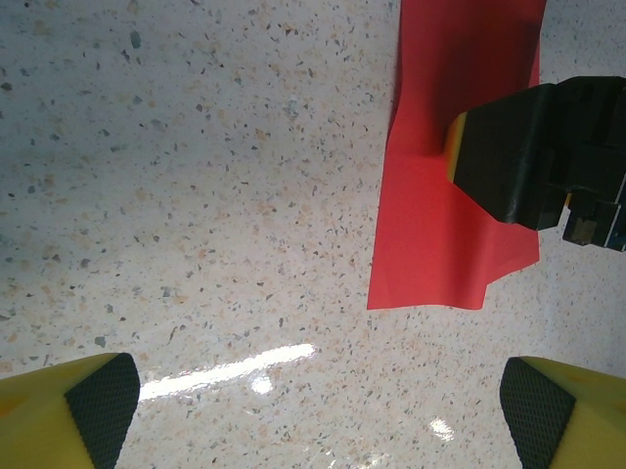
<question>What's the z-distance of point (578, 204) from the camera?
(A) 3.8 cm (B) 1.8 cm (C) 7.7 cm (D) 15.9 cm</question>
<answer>D</answer>
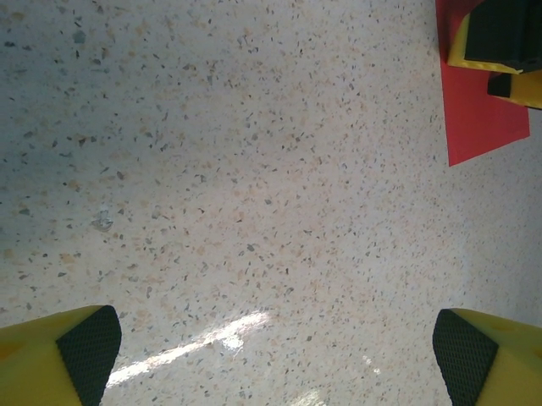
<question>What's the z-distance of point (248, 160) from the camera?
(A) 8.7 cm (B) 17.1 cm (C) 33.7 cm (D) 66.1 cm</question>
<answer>B</answer>
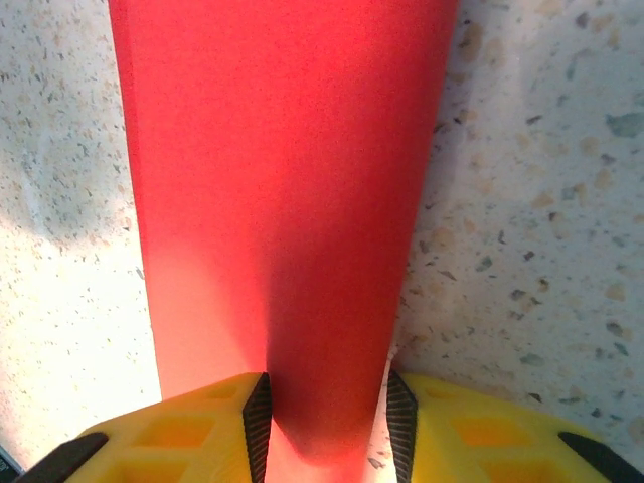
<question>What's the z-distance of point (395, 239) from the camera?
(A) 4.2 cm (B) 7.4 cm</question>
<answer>B</answer>
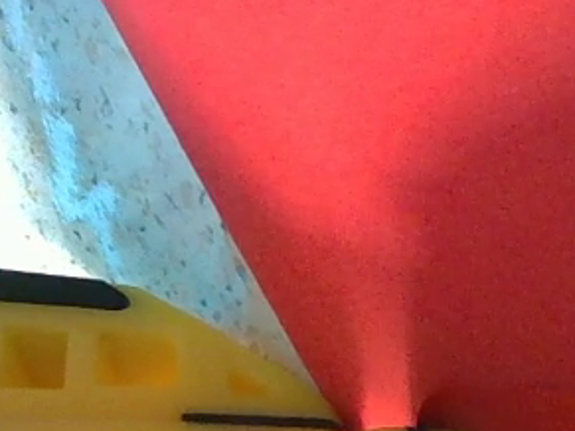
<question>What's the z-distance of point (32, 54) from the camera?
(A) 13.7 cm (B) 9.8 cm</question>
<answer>A</answer>
